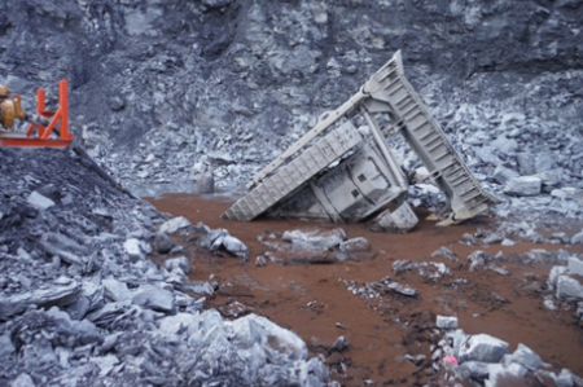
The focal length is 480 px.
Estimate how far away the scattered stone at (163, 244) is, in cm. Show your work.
Endpoints: (153, 243), (174, 243)
Real span ≈ 29.5 cm
Span in pixels = 174 − 153 = 21 px
Distance from the camera = focal length × real span / span in pixels = 480 × 29.5 / 21 = 674.3 cm
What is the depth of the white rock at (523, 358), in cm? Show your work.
Endpoints: (504, 356), (542, 363)
Real span ≈ 30.7 cm
Span in pixels = √((542 − 504)² + (363 − 356)²) = 39 px
Distance from the camera = focal length × real span / span in pixels = 480 × 30.7 / 39 = 377.8 cm
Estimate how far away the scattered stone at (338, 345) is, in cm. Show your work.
Endpoints: (328, 353), (345, 337)
Real span ≈ 20.4 cm
Span in pixels = √((345 − 328)² + (353 − 337)²) = 23 px
Distance from the camera = focal length × real span / span in pixels = 480 × 20.4 / 23 = 425.7 cm
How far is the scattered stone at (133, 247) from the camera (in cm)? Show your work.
Endpoints: (132, 237), (132, 257)
Real span ≈ 24.8 cm
Span in pixels = 257 − 237 = 20 px
Distance from the camera = focal length × real span / span in pixels = 480 × 24.8 / 20 = 595.2 cm
